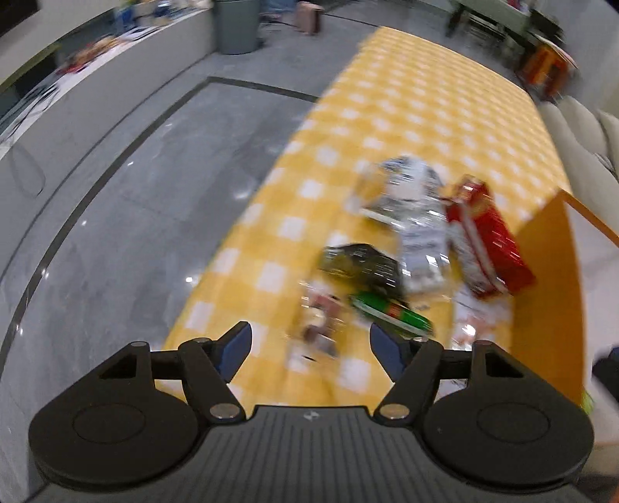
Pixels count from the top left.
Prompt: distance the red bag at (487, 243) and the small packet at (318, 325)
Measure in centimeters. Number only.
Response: 19.6

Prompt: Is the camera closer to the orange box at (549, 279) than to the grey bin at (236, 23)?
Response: yes

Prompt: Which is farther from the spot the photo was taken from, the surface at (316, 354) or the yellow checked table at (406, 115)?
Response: yellow checked table at (406, 115)

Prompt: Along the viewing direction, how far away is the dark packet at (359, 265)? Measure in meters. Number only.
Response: 0.268

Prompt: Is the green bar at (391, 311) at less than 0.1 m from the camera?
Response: no

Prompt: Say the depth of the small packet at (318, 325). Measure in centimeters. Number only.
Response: 25.0

